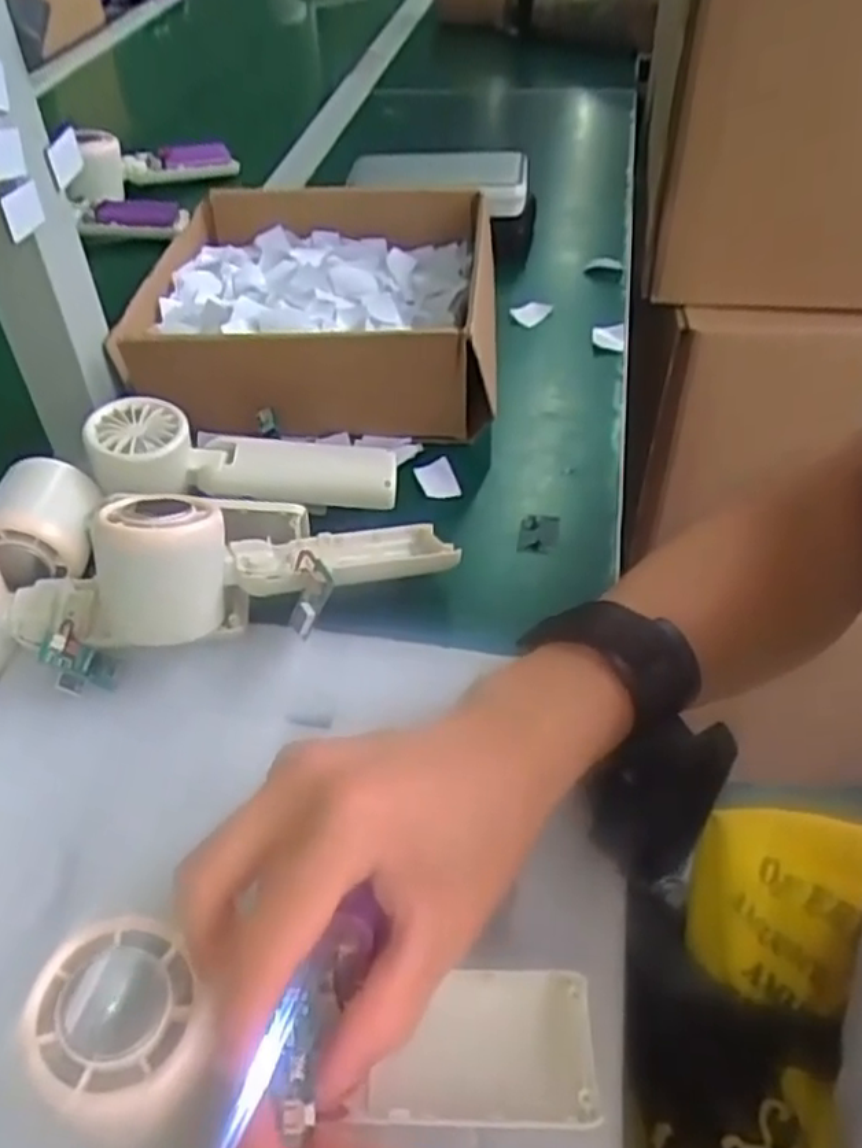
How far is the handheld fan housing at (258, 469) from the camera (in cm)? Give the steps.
Edge pixels: (82, 441), (395, 463)
Actual span ≈ 16.7 cm
Span in the image = √((395 - 82)² + (463 - 441)²) = 314 px
Focal length ≈ 880 px
Depth = focal length · actual span / span in the image = 880 · 16.7 / 314 = 46.8 cm
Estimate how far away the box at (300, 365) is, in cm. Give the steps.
Edge pixels: (110, 331), (497, 343)
Actual span ≈ 25.2 cm
Span in the image = √((497 - 110)² + (343 - 331)²) = 387 px
Depth = focal length · actual span / span in the image = 880 · 25.2 / 387 = 57.3 cm
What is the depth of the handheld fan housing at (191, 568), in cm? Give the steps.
Edge pixels: (94, 561), (459, 561)
Actual span ≈ 16.4 cm
Span in the image = 459 - 94 = 365 px
Depth = focal length · actual span / span in the image = 880 · 16.4 / 365 = 39.5 cm
